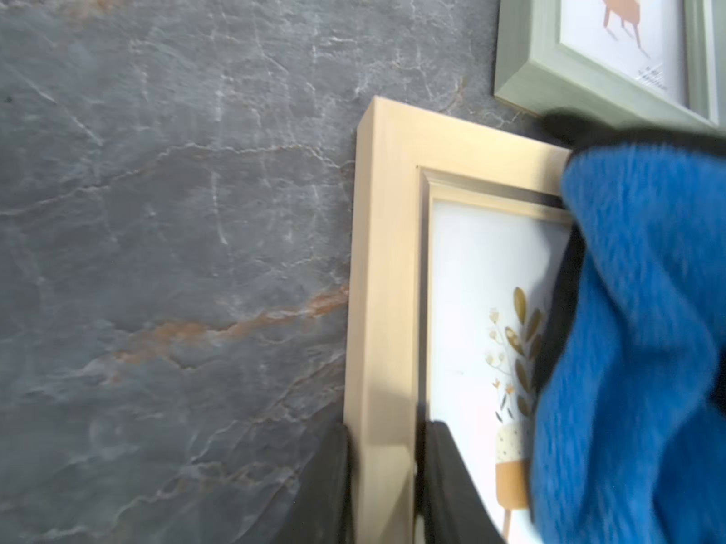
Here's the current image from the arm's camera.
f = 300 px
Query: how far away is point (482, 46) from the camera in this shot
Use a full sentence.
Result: From where the picture was taken, point (482, 46) is about 0.131 meters away.
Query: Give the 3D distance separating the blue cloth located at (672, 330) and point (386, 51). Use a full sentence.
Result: Going straight from the blue cloth located at (672, 330) to point (386, 51) covers 0.128 meters.
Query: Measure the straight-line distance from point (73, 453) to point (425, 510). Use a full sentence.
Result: The distance of point (73, 453) from point (425, 510) is about 0.090 meters.
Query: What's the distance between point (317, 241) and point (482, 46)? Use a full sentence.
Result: The estimated distance from point (482, 46) to point (317, 241) is 0.111 meters.
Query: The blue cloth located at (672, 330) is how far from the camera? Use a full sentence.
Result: From the lens, the blue cloth located at (672, 330) is about 0.083 meters away.
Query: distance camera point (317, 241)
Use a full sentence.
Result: From the viewpoint of this photo, point (317, 241) is 0.104 meters away.
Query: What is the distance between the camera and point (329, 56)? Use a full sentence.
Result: From the lens, point (329, 56) is about 0.111 meters away.
